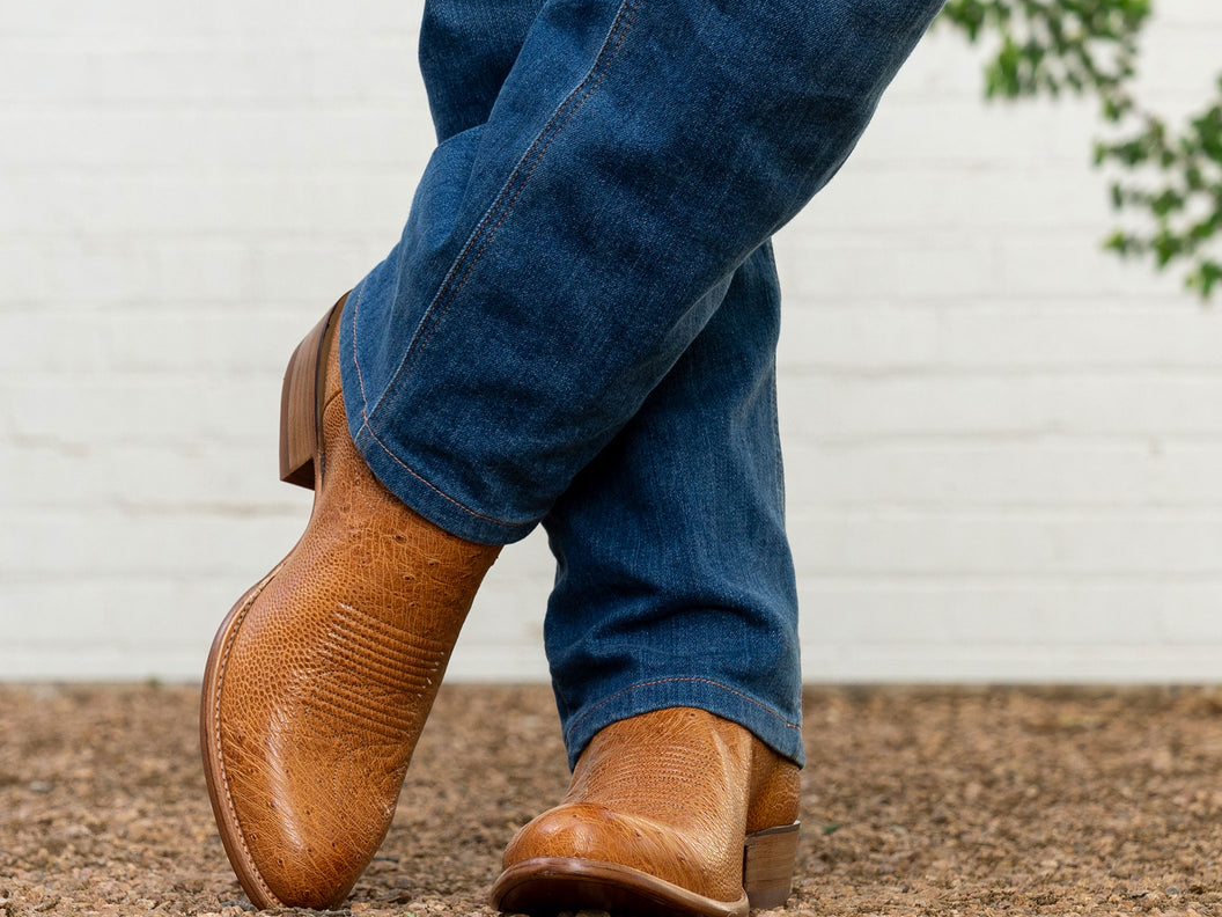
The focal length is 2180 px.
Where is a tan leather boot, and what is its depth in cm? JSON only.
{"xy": [326, 660], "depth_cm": 101.9}
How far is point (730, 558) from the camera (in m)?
1.08
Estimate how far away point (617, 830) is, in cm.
96.4
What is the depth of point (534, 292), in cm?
97.1
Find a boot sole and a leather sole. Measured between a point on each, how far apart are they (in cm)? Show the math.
Boot sole: at (647, 887), depth ≈ 95.3 cm
Leather sole: at (216, 664), depth ≈ 101.9 cm
Gap across the image ≈ 21.8 cm
Depth gap = 101.9 - 95.3 = 6.6 cm
Total distance = √(gap across the image² + depth gap²) = √(21.8² + 6.6²) = 22.8 cm
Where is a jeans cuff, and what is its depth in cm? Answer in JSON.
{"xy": [404, 472], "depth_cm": 100.5}
